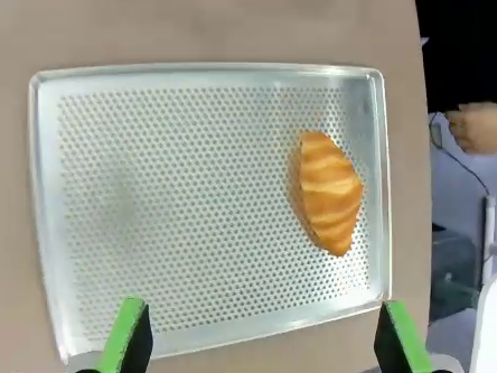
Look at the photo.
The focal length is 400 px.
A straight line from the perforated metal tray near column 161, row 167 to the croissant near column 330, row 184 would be 0.18 m long.
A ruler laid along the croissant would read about 0.13 m.
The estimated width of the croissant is 0.07 m.
